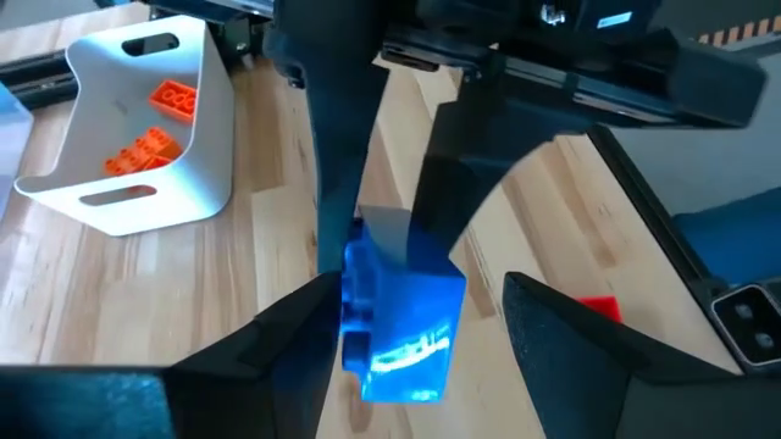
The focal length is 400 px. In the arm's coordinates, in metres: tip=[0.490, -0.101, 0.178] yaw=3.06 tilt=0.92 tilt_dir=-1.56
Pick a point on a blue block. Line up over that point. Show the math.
Blue block: at (403, 279)
Going straight down, the gripper lands at: (429, 292)
Gap right in the image ~ -0.007 m
Gap up in the image ~ -0.001 m
Image right, in the arm's axes = (cos(yaw), sin(yaw)) = (cos(3.06), sin(3.06)) = (-0.997, 0.082)
Image up, in the arm's axes = (-sin(yaw), cos(yaw)) = (-0.082, -0.997)
Move = gap right * image right + gap up * image up = -0.007 * (-0.997, 0.082) + (-0.001) * (-0.082, -0.997) = (0.007, 0.000) m
Target = tip + move = (0.490, -0.101) + (0.007, 0.000) = (0.497, -0.101) m
Distance to move = sqrt(0.007**2 + 0.000**2) = 0.007 m
Lined up to begin with (within 0.02 m)? 0.007 < 0.02, so yes
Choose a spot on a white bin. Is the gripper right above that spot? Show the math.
White bin: at (112, 117)
Going straight down, the gripper lands at: (429, 292)
Gap right in the image ~ -0.318 m
Gap up in the image ~ 0.265 m
Image right, in the arm's axes = (cos(yaw), sin(yaw)) = (cos(3.06), sin(3.06)) = (-0.997, 0.082)
Image up, in the arm's axes = (-sin(yaw), cos(yaw)) = (-0.082, -0.997)
Move = gap right * image right + gap up * image up = -0.318 * (-0.997, 0.082) + 0.265 * (-0.082, -0.997) = (0.295, -0.290) m
Target = tip + move = (0.490, -0.101) + (0.295, -0.290) = (0.785, -0.391) m
Distance to move = sqrt(0.295**2 + (-0.290)**2) = 0.414 m
Lined up (within 0.02 m)? 0.414 >= 0.02, so no
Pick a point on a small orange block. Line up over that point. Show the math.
Small orange block: at (172, 98)
Going straight down, the gripper lands at: (429, 292)
Gap right in the image ~ -0.264 m
Gap up in the image ~ 0.292 m
Image right, in the arm's axes = (cos(yaw), sin(yaw)) = (cos(3.06), sin(3.06)) = (-0.997, 0.082)
Image up, in the arm's axes = (-sin(yaw), cos(yaw)) = (-0.082, -0.997)
Move = gap right * image right + gap up * image up = -0.264 * (-0.997, 0.082) + 0.292 * (-0.082, -0.997) = (0.239, -0.313) m
Target = tip + move = (0.490, -0.101) + (0.239, -0.313) = (0.729, -0.414) m
Distance to move = sqrt(0.239**2 + (-0.313)**2) = 0.394 m
Lined up to begin with (within 0.02 m)? 0.394 >= 0.02, so no
